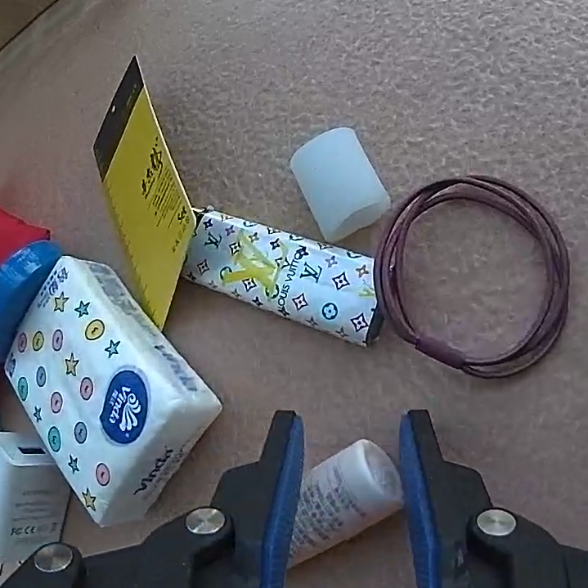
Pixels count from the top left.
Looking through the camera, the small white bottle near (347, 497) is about 11.3 cm away.
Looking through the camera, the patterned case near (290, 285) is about 13.7 cm away.
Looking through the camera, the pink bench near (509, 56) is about 13.9 cm away.
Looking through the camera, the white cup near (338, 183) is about 13.7 cm away.
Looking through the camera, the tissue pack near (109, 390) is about 13.0 cm away.
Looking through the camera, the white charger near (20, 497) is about 14.1 cm away.
